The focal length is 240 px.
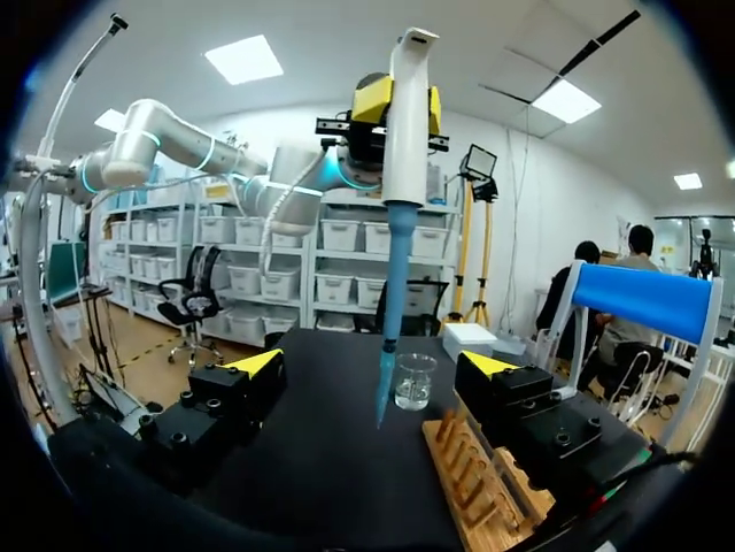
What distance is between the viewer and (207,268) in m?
1.552

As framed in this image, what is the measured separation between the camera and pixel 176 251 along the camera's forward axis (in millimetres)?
2097

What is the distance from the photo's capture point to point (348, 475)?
0.675ft

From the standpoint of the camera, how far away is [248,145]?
223.5 centimetres

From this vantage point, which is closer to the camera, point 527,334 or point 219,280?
point 219,280

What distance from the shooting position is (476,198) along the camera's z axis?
201.8cm

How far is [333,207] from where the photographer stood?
7.235 ft

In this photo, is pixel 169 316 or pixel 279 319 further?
pixel 279 319

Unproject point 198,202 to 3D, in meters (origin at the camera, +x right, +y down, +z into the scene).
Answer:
(-1.662, -0.635, 1.813)

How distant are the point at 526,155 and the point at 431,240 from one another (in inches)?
70.50

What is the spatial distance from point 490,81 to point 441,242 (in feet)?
5.331

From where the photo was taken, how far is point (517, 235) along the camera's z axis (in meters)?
2.315

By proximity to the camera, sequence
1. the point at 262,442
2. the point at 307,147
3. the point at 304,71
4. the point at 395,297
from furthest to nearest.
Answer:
1. the point at 304,71
2. the point at 307,147
3. the point at 262,442
4. the point at 395,297

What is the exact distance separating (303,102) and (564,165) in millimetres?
3376

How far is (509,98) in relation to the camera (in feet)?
5.488

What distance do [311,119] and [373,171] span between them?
8.282 feet

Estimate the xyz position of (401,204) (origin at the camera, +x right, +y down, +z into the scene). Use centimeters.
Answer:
(1.6, -3.6, 12.8)

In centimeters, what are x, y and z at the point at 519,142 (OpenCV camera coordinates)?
(177.0, -153.2, 222.5)

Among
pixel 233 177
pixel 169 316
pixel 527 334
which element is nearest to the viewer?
pixel 233 177

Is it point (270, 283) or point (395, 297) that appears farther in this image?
point (270, 283)

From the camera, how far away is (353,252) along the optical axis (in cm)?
182.5

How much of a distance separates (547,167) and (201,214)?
410.6 centimetres

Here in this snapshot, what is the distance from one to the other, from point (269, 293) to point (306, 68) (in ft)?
6.791
